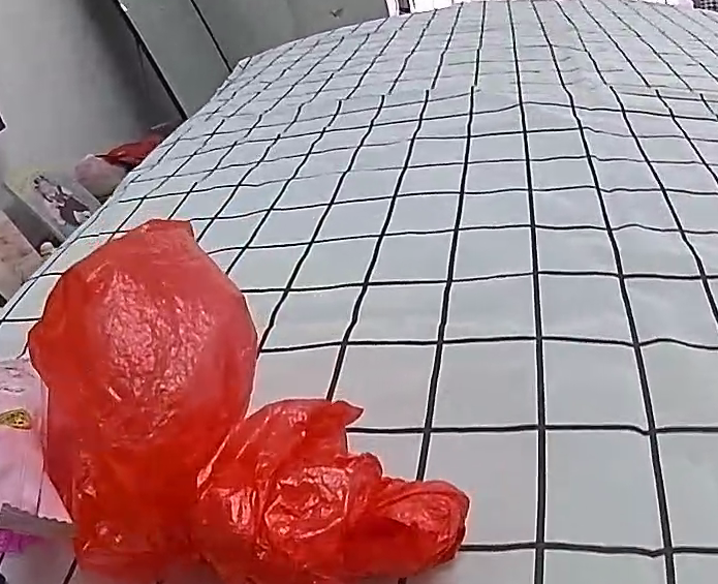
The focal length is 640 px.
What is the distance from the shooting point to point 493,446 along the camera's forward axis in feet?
0.652

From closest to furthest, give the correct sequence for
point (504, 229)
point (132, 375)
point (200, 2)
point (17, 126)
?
point (132, 375) < point (504, 229) < point (17, 126) < point (200, 2)

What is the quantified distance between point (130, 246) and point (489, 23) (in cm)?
78.3

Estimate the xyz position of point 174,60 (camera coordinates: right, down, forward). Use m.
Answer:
(-0.570, -0.778, 1.904)

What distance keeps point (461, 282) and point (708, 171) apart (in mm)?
198

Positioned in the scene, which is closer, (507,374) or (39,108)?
(507,374)

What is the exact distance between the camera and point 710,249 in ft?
0.904

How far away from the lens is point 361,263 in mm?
312

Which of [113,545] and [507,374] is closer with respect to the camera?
[113,545]

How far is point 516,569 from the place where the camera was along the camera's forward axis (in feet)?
0.522

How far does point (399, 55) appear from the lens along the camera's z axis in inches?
27.98

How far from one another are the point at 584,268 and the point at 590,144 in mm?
158

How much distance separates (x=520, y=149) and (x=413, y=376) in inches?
8.93

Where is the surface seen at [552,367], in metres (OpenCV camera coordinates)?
(0.071, 0.025, 0.225)

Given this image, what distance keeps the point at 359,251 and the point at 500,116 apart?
0.679ft

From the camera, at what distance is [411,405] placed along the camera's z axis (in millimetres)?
222

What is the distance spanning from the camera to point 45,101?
1582 millimetres

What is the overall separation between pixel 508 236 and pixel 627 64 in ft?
1.247

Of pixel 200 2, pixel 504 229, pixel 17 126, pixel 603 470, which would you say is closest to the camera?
pixel 603 470

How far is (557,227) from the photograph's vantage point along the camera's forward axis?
12.16 inches

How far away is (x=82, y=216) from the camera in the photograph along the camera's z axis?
1.495 metres

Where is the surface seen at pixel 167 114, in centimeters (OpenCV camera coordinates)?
(-70.4, -71.0, 229.3)

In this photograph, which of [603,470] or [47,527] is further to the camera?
[603,470]
